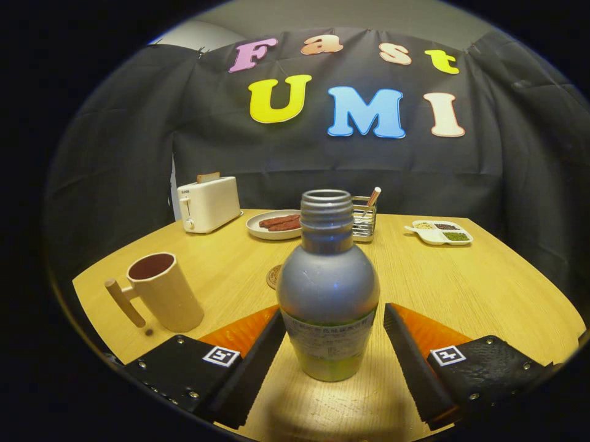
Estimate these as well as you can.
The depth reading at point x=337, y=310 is 8.8 cm.
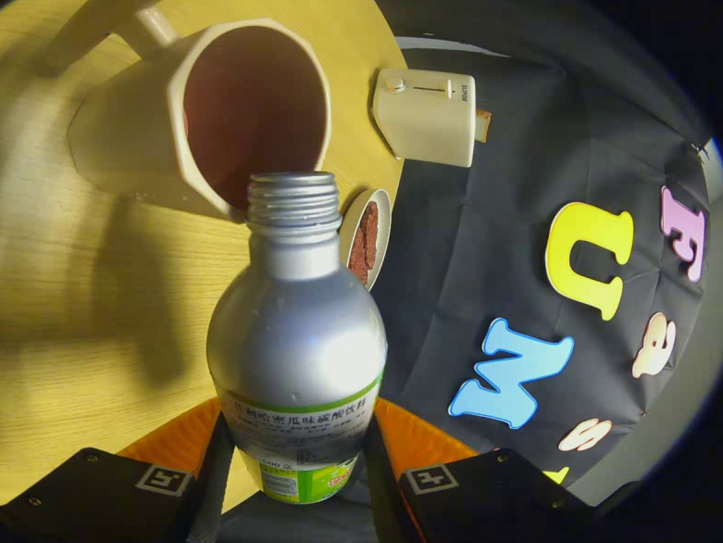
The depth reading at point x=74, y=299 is 12.6 cm.
